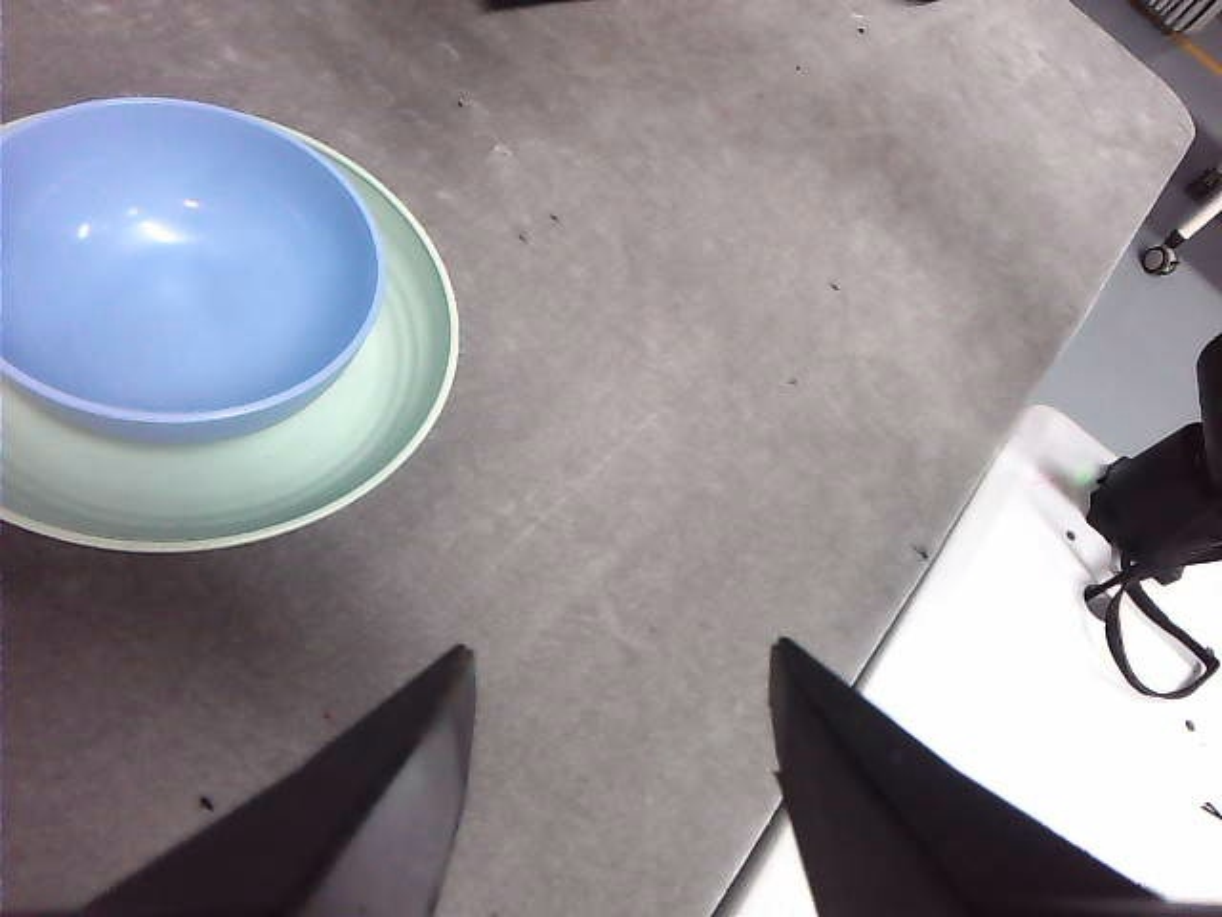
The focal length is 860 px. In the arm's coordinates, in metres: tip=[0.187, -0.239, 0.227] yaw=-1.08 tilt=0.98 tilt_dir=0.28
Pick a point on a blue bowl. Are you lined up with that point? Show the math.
Blue bowl: pixel (193, 285)
Going straight down, the gripper lands at: (444, 880)
Gap right in the picture ≈ -0.118 m
Gap up in the picture ≈ 0.187 m
Picture right, in the arm's axes = (cos(yaw), sin(yaw)) = (cos(-1.08), sin(-1.08)) = (0.471, -0.882)
Picture up, in the arm's axes = (-sin(yaw), cos(yaw)) = (0.882, 0.471)
Move = gap right × picture right + gap up × picture up = -0.118 × (0.471, -0.882) + 0.187 × (0.882, 0.471) = (0.109, 0.192) m
New position = tip + move = (0.187, -0.239) + (0.109, 0.192) = (0.296, -0.047) m
Distance to move = √(0.109² + 0.192²) = 0.221 m
Lined up (within 0.02 m)? 0.221 ≥ 0.02, so no
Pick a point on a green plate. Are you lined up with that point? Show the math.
Green plate: pixel (79, 486)
Going straight down, the gripper lands at: (444, 880)
Gap right in the picture ≈ -0.130 m
Gap up in the picture ≈ 0.100 m
Picture right, in the arm's axes = (cos(yaw), sin(yaw)) = (cos(-1.08), sin(-1.08)) = (0.471, -0.882)
Picture up, in the arm's axes = (-sin(yaw), cos(yaw)) = (0.882, 0.471)
Move = gap right × picture right + gap up × picture up = -0.130 × (0.471, -0.882) + 0.100 × (0.882, 0.471) = (0.027, 0.162) m
New position = tip + move = (0.187, -0.239) + (0.027, 0.162) = (0.214, -0.077) m
Distance to move = √(0.027² + 0.162²) = 0.164 m
Lined up (within 0.02 m)? 0.164 ≥ 0.02, so no
